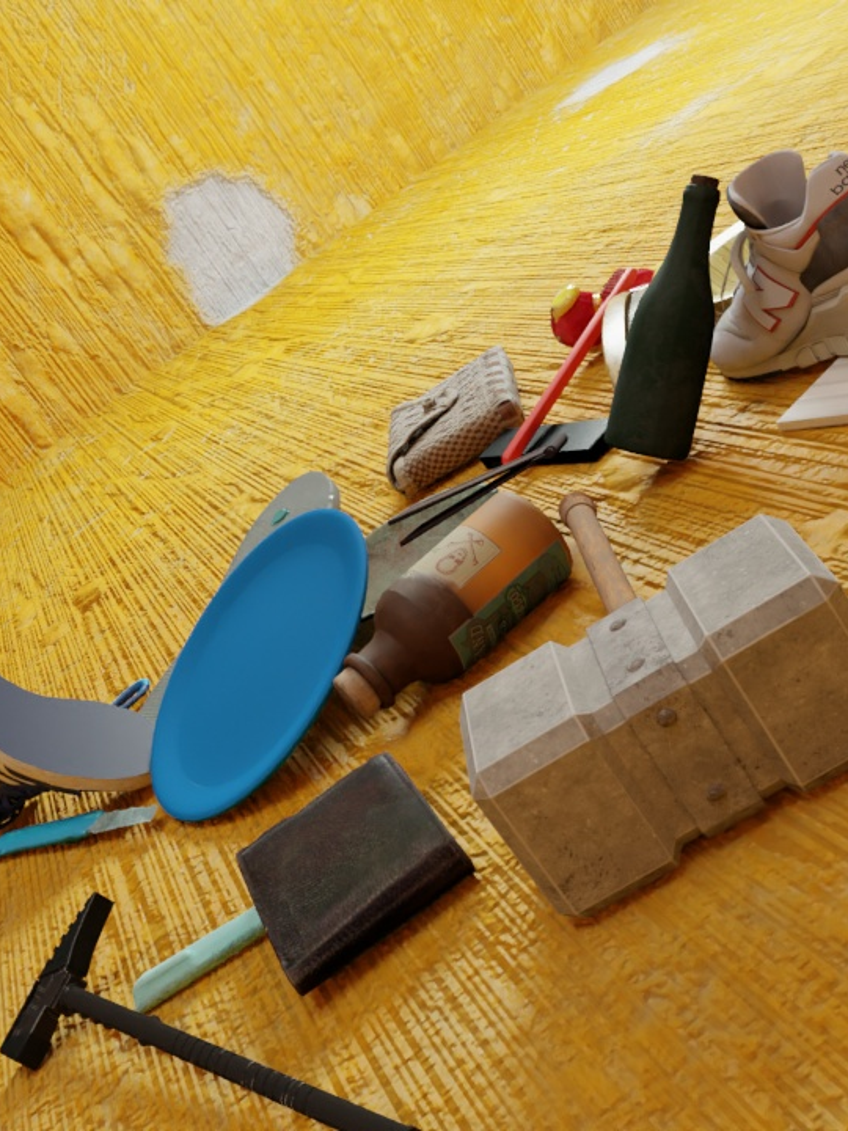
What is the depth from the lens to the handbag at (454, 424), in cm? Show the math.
Opposite edges: (385, 468), (516, 378)
Actual size across the view ≈ 13.6 cm
Size in pixels = sqrt((516 - 385)^2 + (468 - 378)^2) = 159 px
Focal length ≈ 1440 px
Distance from the camera = focal length * actual size / size in pixels = 1440 * 13.6 / 159 = 123.2 cm
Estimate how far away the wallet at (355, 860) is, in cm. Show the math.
Opposite edges: (264, 932), (434, 810)
Actual size across the view ≈ 10.1 cm
Size in pixels = sqrt((434 - 264)^2 + (932 - 810)^2) = 209 px
Distance from the camera = focal length * actual size / size in pixels = 1440 * 10.1 / 209 = 69.6 cm
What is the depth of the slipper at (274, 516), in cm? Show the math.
Opposite edges: (335, 483), (138, 709)
Actual size across the view ≈ 23.0 cm
Size in pixels = sqrt((335 - 138)^2 + (709 - 483)^2) = 300 px
Distance from the camera = focal length * actual size / size in pixels = 1440 * 23.0 / 300 = 110.4 cm
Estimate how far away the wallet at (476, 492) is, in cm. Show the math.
Opposite edges: (399, 539), (567, 442)
Actual size across the view ≈ 12.4 cm
Size in pixels = sqrt((567 - 399)^2 + (539 - 442)^2) = 194 px
Distance from the camera = focal length * actual size / size in pixels = 1440 * 12.4 / 194 = 92.0 cm
